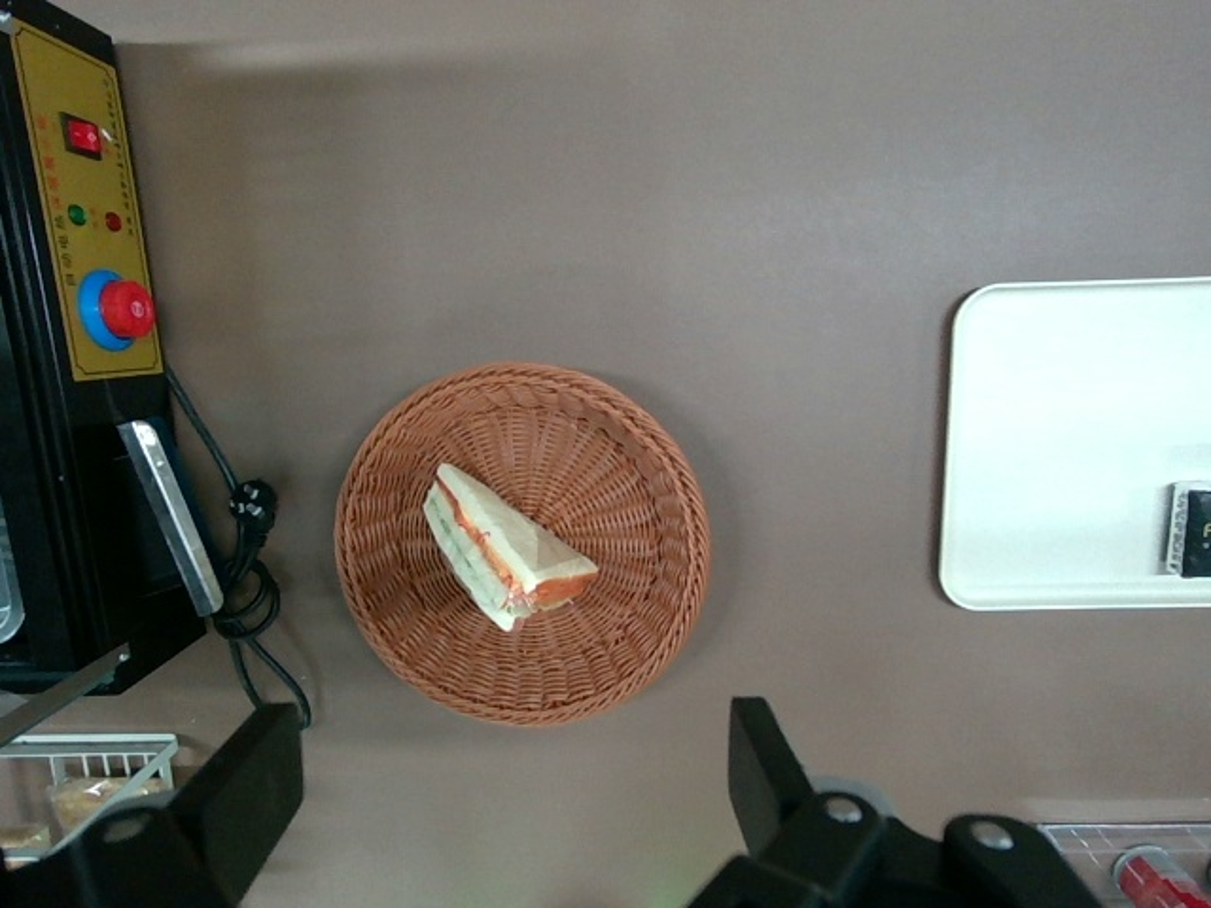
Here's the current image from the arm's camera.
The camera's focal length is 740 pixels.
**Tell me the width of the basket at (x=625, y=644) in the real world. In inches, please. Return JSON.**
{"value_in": 11.6}

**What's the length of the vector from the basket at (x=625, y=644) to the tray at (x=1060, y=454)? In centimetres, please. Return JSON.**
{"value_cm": 38.3}

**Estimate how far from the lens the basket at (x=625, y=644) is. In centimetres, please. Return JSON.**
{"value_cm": 60.8}

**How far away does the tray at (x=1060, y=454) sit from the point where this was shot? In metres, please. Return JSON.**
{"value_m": 0.585}

